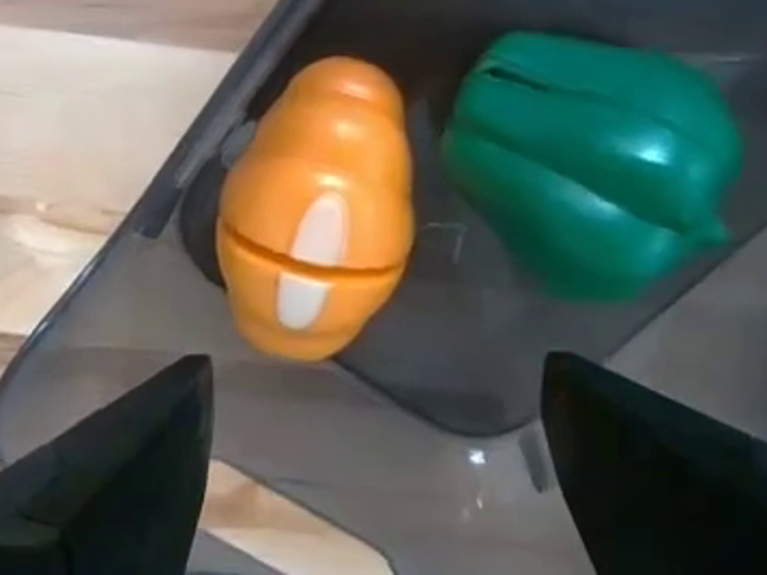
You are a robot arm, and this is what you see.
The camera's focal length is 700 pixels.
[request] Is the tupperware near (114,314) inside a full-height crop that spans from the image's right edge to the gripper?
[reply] No
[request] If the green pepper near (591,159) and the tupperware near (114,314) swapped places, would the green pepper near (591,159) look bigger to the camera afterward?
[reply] No
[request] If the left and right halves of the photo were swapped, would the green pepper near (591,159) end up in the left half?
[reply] Yes
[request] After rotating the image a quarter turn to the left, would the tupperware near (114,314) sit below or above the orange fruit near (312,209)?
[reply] Below
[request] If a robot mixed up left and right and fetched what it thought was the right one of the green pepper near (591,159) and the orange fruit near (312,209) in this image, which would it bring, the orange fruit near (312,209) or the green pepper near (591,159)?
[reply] The orange fruit
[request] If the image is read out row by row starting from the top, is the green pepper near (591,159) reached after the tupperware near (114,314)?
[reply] No
